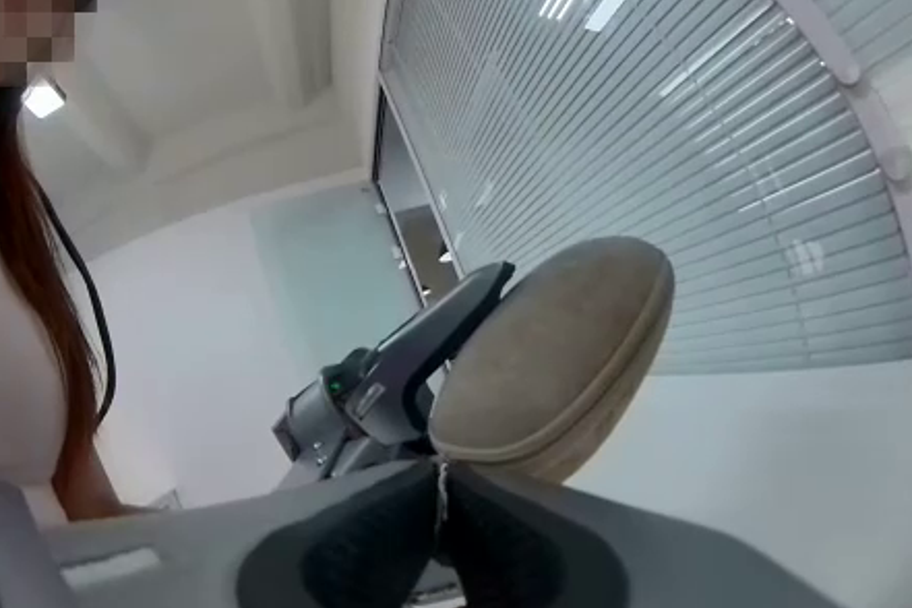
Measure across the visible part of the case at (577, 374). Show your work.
Physical size ≈ 6.8 cm
Edge pixels: (495, 311), (624, 411)
Size in the image = √((624 − 495)² + (411 − 311)²) = 163 px
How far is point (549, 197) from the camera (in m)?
0.639
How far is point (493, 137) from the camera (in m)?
0.745
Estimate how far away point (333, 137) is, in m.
2.309
